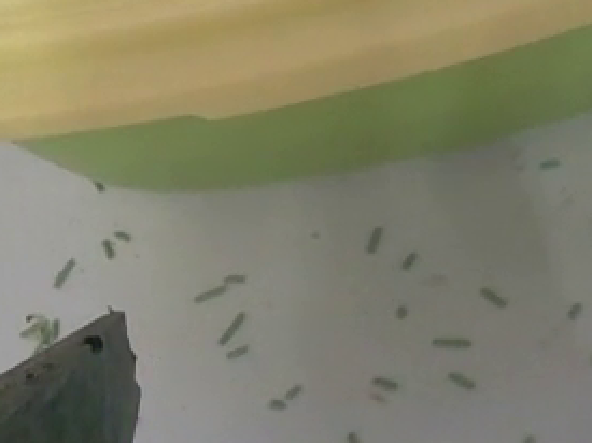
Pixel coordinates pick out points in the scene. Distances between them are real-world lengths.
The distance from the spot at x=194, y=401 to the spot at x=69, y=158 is sixty-eight millimetres.
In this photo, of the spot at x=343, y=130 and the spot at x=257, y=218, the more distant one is the spot at x=257, y=218.
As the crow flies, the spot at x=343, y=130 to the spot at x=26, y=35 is seventy-four millimetres.
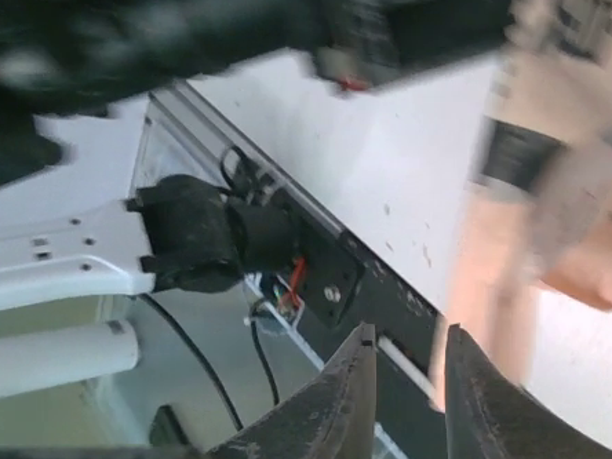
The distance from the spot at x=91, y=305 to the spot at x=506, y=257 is seven hundred sixty-nine millimetres.
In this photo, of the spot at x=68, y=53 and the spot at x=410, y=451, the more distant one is the spot at x=410, y=451.
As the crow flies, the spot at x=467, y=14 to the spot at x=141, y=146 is six hundred eighty-one millimetres.
